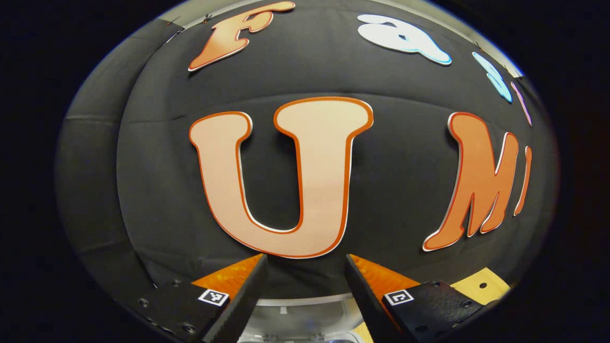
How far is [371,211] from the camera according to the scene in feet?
0.82

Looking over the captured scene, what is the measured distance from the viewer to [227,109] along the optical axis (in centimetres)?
27.3

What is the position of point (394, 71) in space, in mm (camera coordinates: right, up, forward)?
(158, 204, 217)

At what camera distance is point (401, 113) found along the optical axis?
0.725ft

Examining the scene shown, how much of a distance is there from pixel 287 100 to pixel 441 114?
0.893 ft

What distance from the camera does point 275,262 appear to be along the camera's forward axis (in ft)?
1.02

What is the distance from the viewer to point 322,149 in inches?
9.28

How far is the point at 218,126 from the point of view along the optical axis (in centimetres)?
27.7

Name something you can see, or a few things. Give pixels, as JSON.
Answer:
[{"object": "raised lid", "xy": [303, 312]}]

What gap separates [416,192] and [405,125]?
0.12 m

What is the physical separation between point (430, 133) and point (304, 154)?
0.708 ft

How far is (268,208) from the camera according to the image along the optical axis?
0.951 feet

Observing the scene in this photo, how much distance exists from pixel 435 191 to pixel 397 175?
0.09 m

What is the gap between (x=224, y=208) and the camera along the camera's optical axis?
0.31 metres

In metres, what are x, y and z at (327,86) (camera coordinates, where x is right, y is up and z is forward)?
(0.037, 0.159, 0.242)
